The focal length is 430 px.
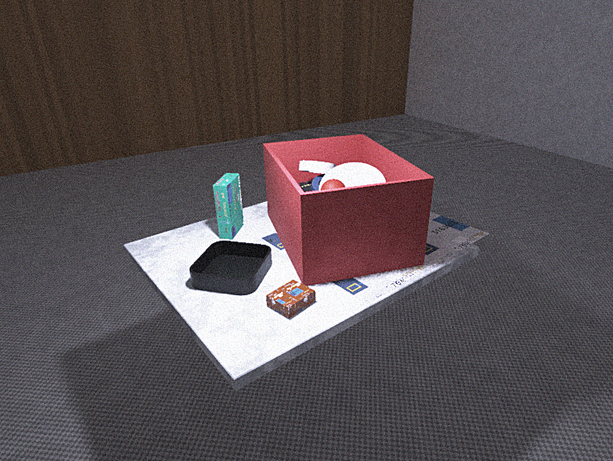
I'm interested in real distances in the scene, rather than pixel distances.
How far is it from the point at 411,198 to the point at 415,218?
5.3cm

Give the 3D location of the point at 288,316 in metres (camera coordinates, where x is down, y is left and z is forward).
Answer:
(0.171, 0.035, 0.852)

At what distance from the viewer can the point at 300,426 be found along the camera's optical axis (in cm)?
135.7

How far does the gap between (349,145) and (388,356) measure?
0.84 metres

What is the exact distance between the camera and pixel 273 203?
3.848 feet

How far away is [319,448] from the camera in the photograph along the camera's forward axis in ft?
4.22

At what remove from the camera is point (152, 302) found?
1965mm

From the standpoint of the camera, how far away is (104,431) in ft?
4.45

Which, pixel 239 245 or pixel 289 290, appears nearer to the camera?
pixel 289 290

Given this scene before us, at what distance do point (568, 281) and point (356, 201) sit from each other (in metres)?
1.65

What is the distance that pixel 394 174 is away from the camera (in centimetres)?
108.2

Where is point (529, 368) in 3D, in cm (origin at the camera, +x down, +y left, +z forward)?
(50.1, -81.6, 155.8)

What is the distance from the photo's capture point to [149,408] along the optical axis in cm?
143.4

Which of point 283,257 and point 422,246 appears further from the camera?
point 283,257

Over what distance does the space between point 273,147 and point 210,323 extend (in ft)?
1.82

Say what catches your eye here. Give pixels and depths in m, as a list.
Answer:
- tray [231, 265]: 1.035 m
- box [290, 298]: 0.872 m

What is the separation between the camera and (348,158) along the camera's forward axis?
127.9 cm

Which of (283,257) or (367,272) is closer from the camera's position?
(367,272)
